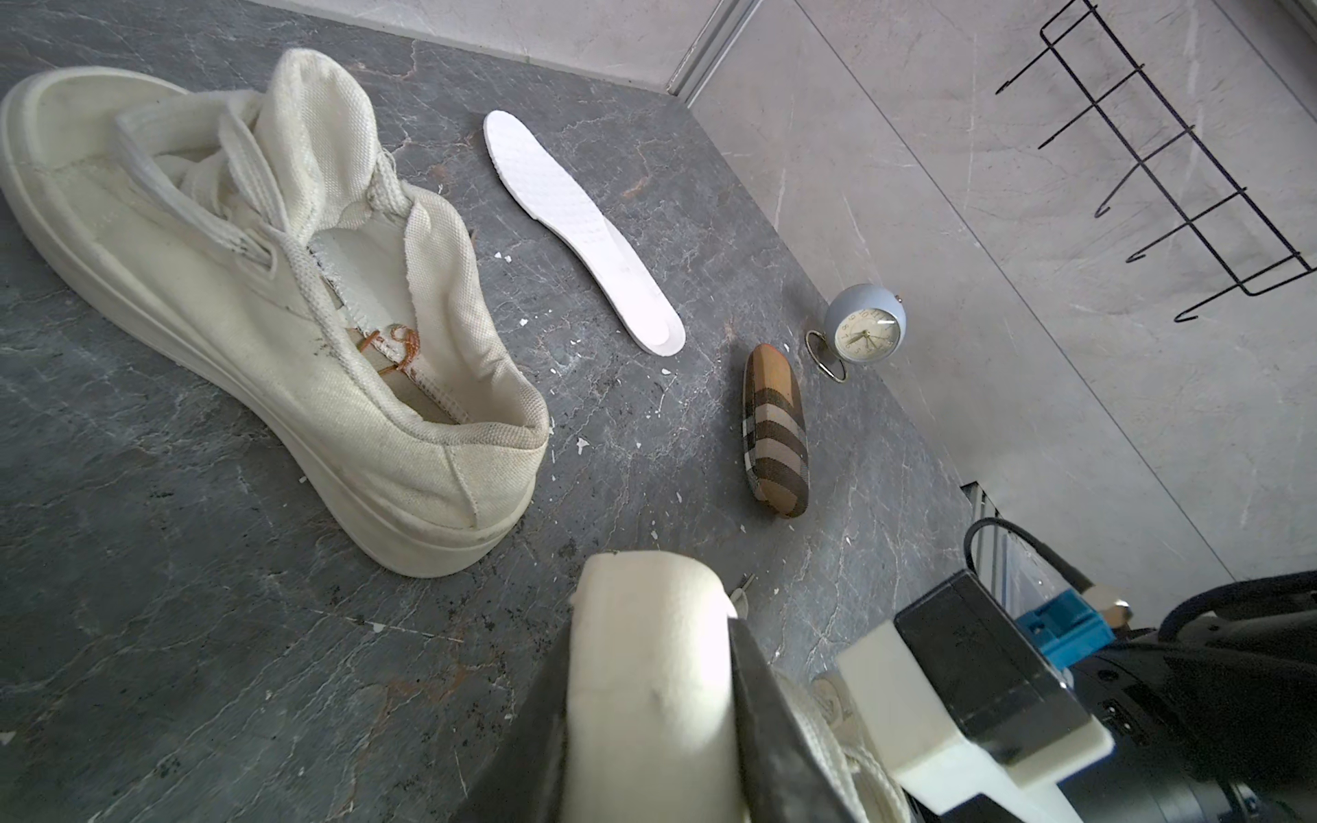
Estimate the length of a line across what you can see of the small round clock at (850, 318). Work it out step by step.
Real size ≈ 8.6 cm
Opposite edges: (837, 296), (875, 361)
Size in the image = √((875 − 837)² + (361 − 296)²) = 75 px
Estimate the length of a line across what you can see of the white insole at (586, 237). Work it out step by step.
Real size ≈ 23.1 cm
Opposite edges: (485, 119), (680, 347)
Size in the image = √((680 − 485)² + (347 − 119)²) = 300 px
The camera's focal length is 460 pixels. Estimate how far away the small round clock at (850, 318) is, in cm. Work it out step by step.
Depth = focal length × real size ÷ size in the image = 460 × 8.6 ÷ 75 = 52.7 cm
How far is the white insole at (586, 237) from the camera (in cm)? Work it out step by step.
Depth = focal length × real size ÷ size in the image = 460 × 23.1 ÷ 300 = 35.4 cm
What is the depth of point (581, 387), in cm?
32.1
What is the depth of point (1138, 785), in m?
0.147
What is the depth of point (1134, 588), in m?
0.616
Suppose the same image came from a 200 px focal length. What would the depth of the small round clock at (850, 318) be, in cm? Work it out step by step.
Depth = focal length × real size ÷ size in the image = 200 × 8.6 ÷ 75 = 22.9 cm
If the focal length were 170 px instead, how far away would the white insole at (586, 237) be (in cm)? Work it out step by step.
Depth = focal length × real size ÷ size in the image = 170 × 23.1 ÷ 300 = 13.1 cm
